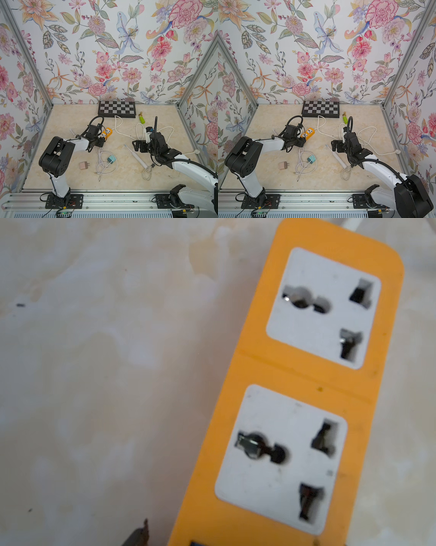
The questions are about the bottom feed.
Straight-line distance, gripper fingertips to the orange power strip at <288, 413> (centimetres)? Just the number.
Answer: 5.2
